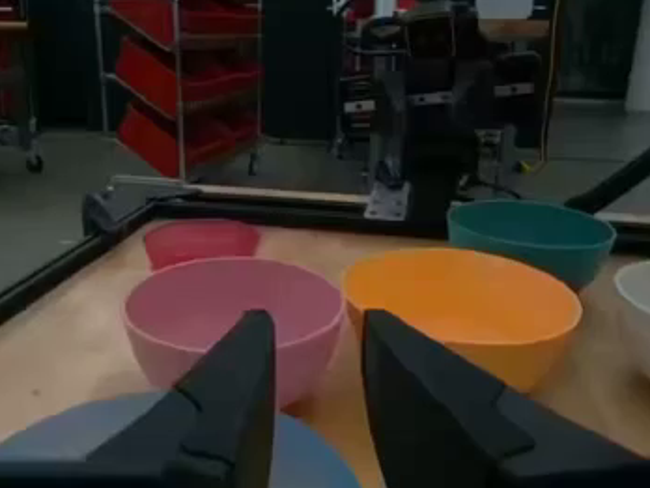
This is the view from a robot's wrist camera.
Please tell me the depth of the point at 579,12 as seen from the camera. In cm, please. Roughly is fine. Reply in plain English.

The depth of the point at 579,12 is 512 cm.

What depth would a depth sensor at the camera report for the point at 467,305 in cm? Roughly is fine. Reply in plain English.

The point at 467,305 sits 50 cm from the camera.

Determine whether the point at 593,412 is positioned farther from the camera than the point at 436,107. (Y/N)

N

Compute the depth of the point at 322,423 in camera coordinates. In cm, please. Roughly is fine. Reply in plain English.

From the look of it, the point at 322,423 is 39 cm from the camera.

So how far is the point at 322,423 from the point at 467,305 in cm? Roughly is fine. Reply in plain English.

Between the point at 322,423 and the point at 467,305, the distance is 17 cm.

